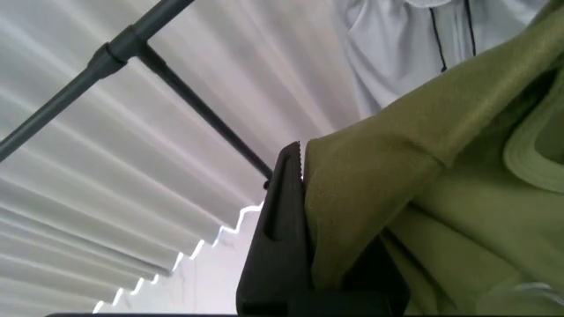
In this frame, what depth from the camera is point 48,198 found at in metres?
1.262

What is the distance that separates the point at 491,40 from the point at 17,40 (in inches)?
48.22

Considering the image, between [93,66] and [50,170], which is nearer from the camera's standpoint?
[93,66]

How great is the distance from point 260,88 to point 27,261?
1531 mm

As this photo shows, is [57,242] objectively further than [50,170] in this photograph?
Yes

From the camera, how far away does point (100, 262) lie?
1.615m

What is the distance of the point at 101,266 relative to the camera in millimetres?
1639

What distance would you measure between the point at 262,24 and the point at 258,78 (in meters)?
0.211

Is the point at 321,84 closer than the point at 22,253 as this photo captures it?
Yes

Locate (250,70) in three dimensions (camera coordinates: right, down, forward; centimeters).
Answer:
(-10.9, -34.4, 110.2)

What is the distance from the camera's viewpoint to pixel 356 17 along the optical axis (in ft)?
1.692

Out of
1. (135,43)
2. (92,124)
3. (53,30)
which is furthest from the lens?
(92,124)

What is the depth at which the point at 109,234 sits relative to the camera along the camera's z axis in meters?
1.491

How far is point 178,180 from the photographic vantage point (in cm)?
138.1

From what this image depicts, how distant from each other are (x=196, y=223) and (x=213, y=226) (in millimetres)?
102

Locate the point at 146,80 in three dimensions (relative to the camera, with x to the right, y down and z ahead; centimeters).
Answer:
(-48.6, -29.1, 104.0)

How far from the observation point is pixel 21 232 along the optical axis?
4.404 feet

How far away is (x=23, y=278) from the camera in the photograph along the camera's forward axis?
1.553 metres

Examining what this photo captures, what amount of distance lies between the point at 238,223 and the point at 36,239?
39.72 inches

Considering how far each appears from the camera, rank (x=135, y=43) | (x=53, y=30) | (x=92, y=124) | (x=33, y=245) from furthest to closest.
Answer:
1. (x=33, y=245)
2. (x=92, y=124)
3. (x=53, y=30)
4. (x=135, y=43)

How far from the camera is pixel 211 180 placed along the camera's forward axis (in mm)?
1437

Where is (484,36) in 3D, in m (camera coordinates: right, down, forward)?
(0.319, -0.191, 0.434)

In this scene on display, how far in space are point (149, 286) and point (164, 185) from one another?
85.0cm
